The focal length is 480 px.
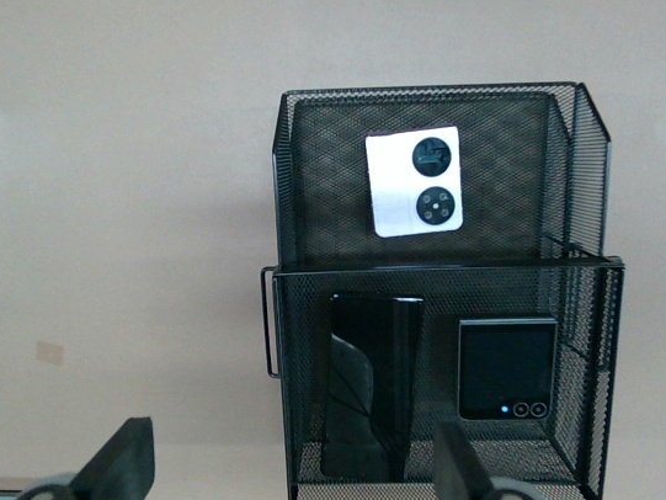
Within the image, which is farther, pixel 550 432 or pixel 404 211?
pixel 550 432

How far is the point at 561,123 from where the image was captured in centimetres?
43.0

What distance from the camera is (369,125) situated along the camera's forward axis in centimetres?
46.6

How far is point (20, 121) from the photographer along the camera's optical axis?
1.563 ft

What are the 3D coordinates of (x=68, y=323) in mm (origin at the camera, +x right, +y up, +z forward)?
(-290, -80, 515)

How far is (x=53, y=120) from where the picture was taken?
0.47 metres

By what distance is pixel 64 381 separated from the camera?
52.9 cm

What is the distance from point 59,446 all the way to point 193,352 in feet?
0.68

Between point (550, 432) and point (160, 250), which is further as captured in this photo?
point (160, 250)

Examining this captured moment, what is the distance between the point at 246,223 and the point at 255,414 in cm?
21.5

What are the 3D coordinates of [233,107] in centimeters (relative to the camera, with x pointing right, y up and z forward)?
(-9.8, 14.0, 46.8)

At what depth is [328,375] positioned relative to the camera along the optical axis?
14.64 inches

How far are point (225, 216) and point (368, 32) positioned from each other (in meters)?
0.23

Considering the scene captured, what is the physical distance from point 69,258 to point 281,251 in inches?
10.78

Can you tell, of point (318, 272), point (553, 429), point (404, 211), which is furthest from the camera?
point (553, 429)

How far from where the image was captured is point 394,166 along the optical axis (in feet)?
1.29

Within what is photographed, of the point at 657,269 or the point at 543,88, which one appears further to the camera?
the point at 657,269

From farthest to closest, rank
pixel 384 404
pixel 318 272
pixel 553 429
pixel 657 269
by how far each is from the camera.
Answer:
pixel 657 269, pixel 553 429, pixel 384 404, pixel 318 272

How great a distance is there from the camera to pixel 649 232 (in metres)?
0.48

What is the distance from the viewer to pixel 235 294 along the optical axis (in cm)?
50.4

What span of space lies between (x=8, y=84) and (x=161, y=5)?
0.18 metres

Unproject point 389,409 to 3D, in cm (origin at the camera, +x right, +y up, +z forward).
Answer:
(4.4, -12.6, 37.3)

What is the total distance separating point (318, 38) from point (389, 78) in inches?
3.05
